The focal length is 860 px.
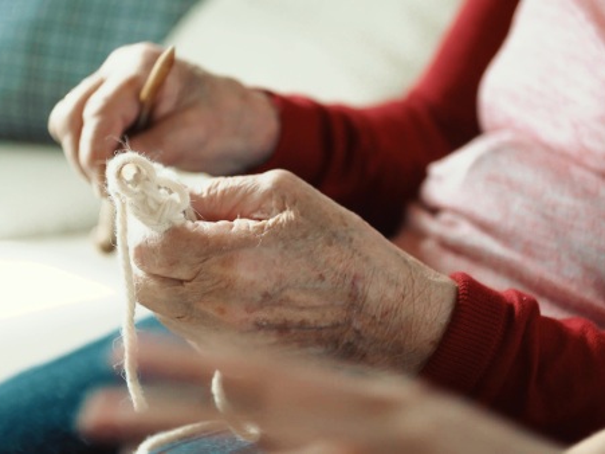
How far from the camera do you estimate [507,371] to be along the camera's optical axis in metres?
0.56

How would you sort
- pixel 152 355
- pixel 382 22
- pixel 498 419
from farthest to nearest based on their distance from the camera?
pixel 382 22
pixel 152 355
pixel 498 419

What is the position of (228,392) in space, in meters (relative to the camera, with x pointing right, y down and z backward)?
(-0.05, 0.11, -0.57)

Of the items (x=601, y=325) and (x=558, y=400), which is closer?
(x=558, y=400)

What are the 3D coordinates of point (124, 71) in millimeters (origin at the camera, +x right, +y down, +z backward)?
(-147, -128, -704)

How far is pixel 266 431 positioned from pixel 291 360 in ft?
0.20

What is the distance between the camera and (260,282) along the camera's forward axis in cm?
48

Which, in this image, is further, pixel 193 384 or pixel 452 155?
pixel 452 155

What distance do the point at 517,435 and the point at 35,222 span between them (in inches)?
31.1

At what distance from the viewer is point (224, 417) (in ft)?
1.87

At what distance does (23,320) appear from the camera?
2.78 feet

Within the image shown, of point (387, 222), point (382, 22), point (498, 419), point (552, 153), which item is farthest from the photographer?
point (382, 22)

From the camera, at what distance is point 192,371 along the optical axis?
63 cm

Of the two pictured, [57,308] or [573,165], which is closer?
[573,165]

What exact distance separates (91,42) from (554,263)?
0.89 metres

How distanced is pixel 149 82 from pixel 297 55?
0.51m

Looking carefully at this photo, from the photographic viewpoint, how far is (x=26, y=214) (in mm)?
1135

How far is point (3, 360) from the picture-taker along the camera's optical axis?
0.79 meters

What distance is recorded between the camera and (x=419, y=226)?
32.3 inches

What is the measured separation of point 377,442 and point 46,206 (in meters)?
0.79

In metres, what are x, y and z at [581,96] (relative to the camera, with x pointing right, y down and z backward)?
(0.24, -0.11, -0.74)

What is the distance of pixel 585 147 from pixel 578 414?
24cm

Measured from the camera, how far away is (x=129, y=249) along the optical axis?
48cm
